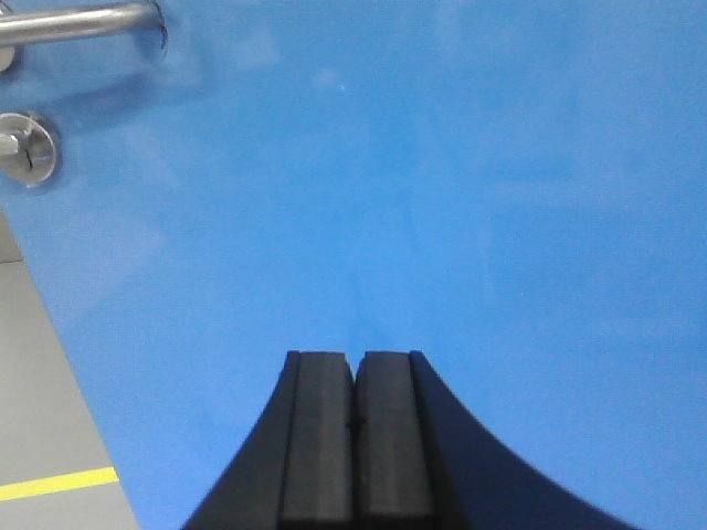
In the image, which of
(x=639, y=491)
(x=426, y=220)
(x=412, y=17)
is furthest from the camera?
(x=639, y=491)

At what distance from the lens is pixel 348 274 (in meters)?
0.444

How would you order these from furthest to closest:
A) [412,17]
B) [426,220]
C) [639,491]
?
[639,491], [426,220], [412,17]

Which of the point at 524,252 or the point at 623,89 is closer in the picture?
the point at 623,89

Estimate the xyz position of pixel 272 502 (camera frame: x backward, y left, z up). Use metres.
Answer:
(-0.072, 0.010, -0.033)

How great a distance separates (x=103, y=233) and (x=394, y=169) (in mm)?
237

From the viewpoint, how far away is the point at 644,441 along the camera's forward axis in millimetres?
510

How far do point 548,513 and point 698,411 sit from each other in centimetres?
53.1

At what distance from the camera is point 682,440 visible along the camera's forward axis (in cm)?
51.0

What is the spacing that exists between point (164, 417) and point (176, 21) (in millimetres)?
354

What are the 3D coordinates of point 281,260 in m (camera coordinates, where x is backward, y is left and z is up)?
(-0.441, 0.057, -0.009)

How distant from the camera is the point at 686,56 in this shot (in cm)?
36.6

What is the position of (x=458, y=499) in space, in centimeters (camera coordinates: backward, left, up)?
(-6.7, -1.3, -3.1)

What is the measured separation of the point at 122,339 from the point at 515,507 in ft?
1.554

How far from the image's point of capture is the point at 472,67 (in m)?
0.372

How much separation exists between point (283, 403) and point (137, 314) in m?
0.414

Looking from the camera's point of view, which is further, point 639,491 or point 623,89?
point 639,491

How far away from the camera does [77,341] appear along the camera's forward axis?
485mm

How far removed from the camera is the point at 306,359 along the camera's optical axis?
0.346 feet

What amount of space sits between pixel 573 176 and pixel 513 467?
366 millimetres

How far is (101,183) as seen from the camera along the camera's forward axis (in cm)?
41.8

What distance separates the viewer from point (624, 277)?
0.437 meters

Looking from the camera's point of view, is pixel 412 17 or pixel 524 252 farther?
pixel 524 252
